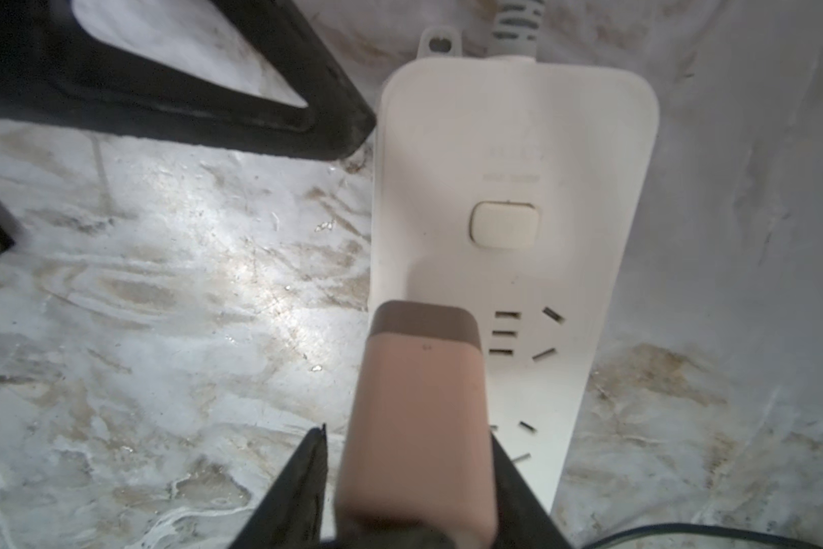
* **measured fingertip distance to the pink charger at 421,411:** 4 cm.
